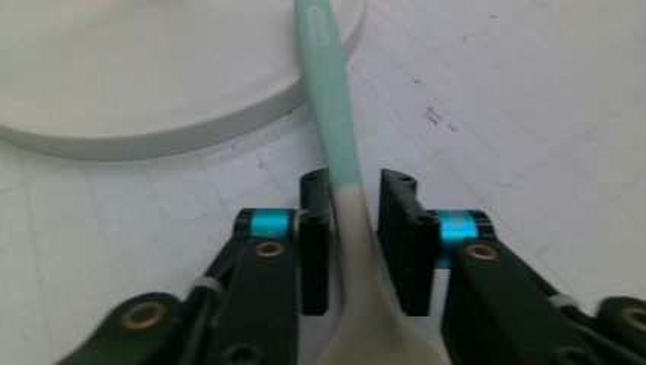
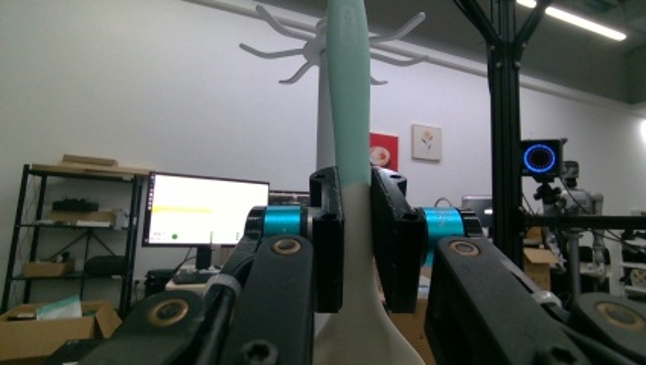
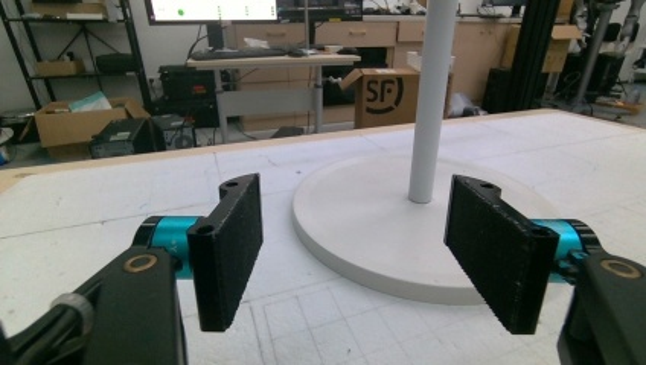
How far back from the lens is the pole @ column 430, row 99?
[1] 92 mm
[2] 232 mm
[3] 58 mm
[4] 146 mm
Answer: [2] 232 mm
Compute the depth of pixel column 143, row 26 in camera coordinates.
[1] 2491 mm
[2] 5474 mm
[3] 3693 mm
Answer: [1] 2491 mm
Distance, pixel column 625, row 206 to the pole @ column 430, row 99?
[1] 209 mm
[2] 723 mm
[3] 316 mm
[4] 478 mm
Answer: [1] 209 mm
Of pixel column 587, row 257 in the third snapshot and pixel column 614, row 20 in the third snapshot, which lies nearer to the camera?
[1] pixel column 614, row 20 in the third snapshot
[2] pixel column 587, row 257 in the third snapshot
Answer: [2] pixel column 587, row 257 in the third snapshot
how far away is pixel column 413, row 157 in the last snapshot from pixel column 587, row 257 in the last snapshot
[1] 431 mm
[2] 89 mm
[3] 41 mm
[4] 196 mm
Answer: [4] 196 mm
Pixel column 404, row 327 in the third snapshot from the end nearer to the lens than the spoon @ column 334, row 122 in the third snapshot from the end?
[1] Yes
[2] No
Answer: [1] Yes
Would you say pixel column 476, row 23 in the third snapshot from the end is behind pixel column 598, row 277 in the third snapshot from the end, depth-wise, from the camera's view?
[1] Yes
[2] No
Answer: [1] Yes
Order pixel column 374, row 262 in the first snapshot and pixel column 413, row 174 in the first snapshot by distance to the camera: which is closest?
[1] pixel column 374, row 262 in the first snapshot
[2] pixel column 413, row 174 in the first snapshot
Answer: [1] pixel column 374, row 262 in the first snapshot
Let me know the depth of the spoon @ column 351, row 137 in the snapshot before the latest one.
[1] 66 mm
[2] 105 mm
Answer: [2] 105 mm
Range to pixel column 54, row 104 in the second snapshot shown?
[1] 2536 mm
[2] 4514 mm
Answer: [1] 2536 mm
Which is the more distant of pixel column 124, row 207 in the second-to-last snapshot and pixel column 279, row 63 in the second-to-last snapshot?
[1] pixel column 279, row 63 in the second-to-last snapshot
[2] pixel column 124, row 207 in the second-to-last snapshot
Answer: [1] pixel column 279, row 63 in the second-to-last snapshot
